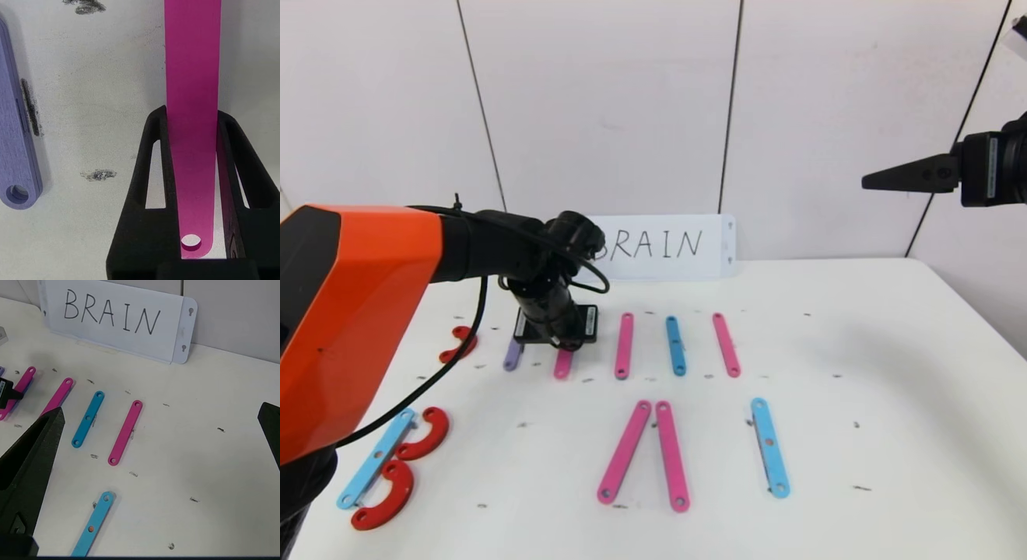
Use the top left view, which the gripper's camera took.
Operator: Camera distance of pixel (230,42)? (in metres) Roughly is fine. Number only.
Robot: 0.12
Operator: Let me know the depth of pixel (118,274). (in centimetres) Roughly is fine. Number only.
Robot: 7
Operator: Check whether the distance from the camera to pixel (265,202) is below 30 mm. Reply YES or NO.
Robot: NO.
